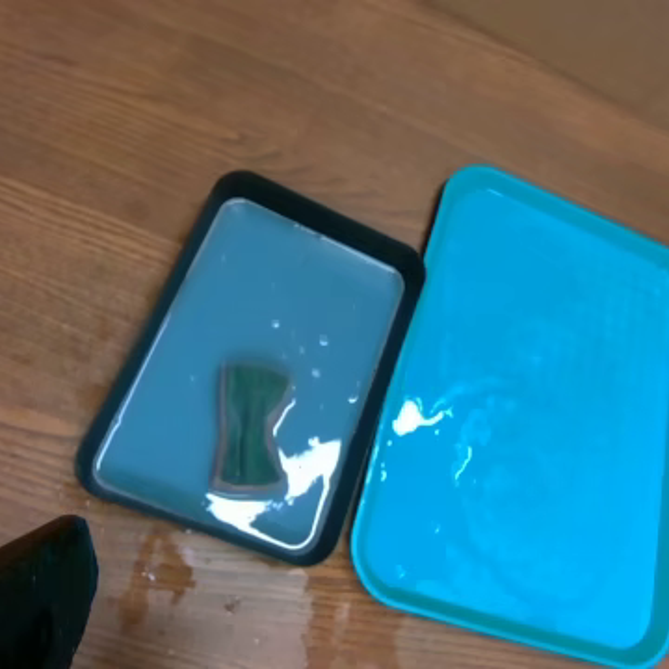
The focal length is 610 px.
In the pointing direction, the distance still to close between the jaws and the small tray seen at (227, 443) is 30.1 centimeters.
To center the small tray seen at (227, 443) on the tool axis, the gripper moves 12.1 centimeters left and 19.8 centimeters down.
